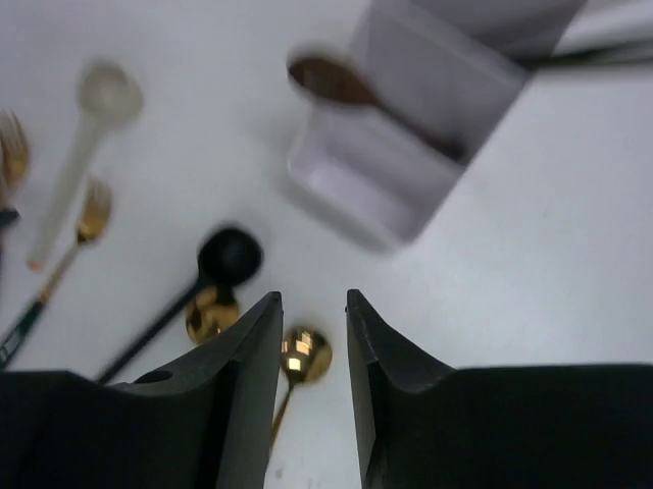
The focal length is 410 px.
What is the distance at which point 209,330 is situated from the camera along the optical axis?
0.311 m

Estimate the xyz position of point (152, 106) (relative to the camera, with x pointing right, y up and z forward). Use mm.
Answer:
(-150, 120, 340)

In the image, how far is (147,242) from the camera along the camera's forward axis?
1.076 feet

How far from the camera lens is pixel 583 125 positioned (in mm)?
320

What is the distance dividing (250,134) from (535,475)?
1.094 feet

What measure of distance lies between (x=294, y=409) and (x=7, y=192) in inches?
11.86

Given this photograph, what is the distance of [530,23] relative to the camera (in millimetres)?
219

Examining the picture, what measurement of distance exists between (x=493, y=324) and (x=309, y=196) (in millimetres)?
174

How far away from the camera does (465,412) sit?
3.2 cm

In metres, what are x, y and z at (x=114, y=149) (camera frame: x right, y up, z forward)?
(-0.181, 0.083, 0.338)

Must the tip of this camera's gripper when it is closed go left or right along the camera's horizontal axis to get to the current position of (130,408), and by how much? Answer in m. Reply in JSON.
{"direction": "left", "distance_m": 0.016}

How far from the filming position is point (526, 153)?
12.59 inches

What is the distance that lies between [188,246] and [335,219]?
0.396 ft

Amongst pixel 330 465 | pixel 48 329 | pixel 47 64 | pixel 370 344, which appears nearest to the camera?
pixel 370 344

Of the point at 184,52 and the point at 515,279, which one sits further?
the point at 184,52

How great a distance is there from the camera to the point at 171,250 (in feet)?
1.070

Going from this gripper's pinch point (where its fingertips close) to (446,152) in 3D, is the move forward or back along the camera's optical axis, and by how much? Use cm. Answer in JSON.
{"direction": "forward", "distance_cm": 11.3}

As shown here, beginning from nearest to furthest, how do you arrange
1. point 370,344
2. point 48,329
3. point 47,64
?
point 370,344
point 48,329
point 47,64

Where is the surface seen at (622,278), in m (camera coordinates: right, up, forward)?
(0.226, -0.024, 0.305)

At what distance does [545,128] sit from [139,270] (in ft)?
1.139

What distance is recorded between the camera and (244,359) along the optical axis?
0.085 metres

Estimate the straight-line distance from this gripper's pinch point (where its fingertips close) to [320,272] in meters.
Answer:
0.169

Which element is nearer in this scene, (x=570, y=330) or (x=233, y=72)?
(x=570, y=330)

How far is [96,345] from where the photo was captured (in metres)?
0.321

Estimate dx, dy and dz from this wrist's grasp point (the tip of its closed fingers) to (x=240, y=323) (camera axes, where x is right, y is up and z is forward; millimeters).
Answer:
(-19, -1, -40)

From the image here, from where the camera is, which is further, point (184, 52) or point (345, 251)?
point (184, 52)

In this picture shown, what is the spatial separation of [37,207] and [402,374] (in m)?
0.374
